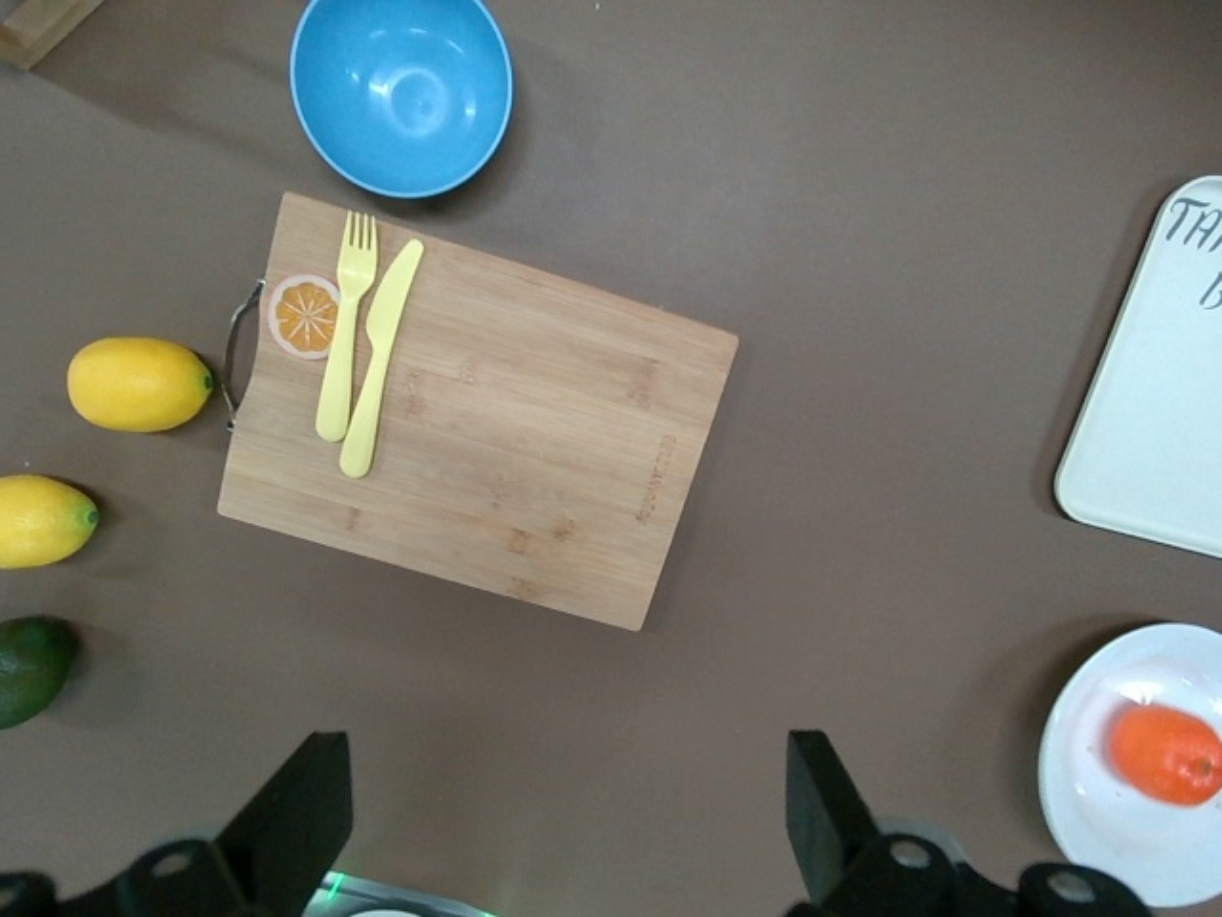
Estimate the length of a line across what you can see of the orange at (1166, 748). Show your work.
Physical size ≈ 7.1 cm
Endpoints: (1150, 797), (1179, 711)
Size in the image = √((1179 − 1150)² + (797 − 711)²) = 91 px
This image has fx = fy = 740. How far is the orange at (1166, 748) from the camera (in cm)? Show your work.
Depth = focal length × physical size / size in the image = 740 × 7.1 / 91 = 57.7 cm
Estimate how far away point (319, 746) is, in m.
0.142
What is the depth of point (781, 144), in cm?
51.2
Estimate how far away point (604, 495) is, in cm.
54.7
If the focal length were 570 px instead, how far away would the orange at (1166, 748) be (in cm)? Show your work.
Depth = focal length × physical size / size in the image = 570 × 7.1 / 91 = 44.5 cm
